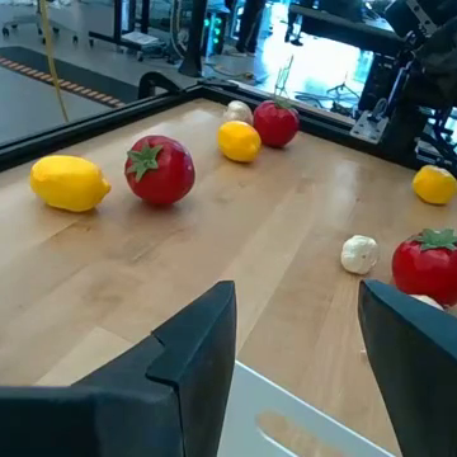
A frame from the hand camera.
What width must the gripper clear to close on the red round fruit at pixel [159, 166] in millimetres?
65
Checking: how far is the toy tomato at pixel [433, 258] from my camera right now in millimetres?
346
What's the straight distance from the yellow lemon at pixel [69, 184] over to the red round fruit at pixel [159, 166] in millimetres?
80
